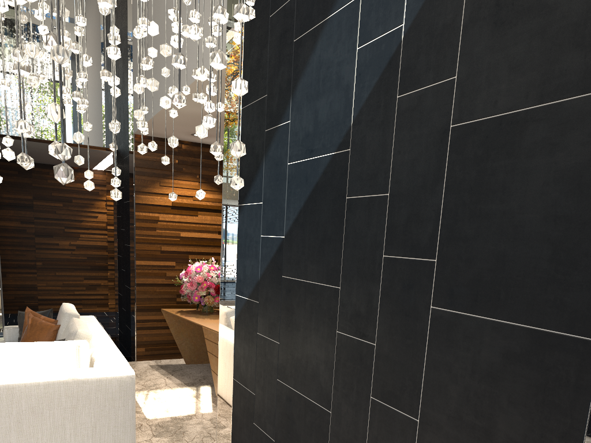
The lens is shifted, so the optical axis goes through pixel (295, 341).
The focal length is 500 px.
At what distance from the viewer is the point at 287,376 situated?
8.51 ft

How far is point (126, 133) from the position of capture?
20.7 ft

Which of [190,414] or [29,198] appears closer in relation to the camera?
[190,414]

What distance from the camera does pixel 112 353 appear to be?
4.01m

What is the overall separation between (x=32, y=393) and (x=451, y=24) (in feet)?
10.2

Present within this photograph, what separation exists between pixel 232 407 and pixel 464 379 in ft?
6.78

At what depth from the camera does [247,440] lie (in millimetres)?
3119

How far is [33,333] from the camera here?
4.85 metres

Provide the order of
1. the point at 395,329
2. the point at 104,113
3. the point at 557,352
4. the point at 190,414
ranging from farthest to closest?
the point at 104,113
the point at 190,414
the point at 395,329
the point at 557,352

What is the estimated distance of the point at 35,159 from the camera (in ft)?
28.6

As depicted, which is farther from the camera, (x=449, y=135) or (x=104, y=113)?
(x=104, y=113)

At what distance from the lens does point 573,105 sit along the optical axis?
3.88 feet

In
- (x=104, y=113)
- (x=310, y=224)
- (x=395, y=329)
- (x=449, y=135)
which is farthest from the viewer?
(x=104, y=113)

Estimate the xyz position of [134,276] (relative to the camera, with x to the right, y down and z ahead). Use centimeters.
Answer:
(-202, -82, 626)

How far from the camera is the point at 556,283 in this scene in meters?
1.24

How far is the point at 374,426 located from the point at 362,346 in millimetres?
319

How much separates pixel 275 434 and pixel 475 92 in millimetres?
1916

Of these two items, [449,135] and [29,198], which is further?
[29,198]

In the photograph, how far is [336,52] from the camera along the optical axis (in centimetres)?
206

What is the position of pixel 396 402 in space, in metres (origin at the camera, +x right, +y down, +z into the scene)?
(0.37, 0.22, 1.82)

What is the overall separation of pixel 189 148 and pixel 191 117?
4.47 ft

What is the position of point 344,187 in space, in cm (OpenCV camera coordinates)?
(20, -63, 205)

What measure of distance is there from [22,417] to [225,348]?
1.40m
